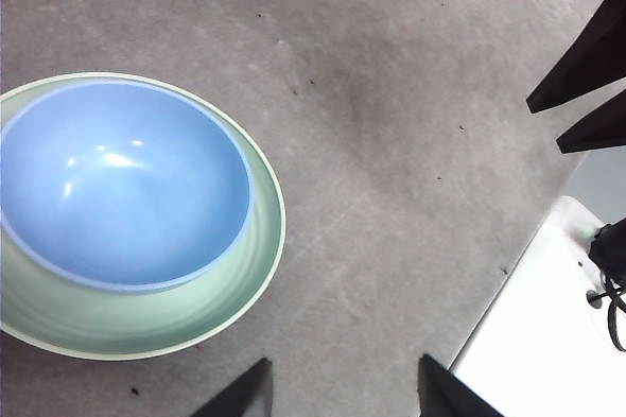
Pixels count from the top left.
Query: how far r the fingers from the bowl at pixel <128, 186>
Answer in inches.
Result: ~10.1 in
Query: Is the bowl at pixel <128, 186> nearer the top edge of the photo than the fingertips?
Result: yes
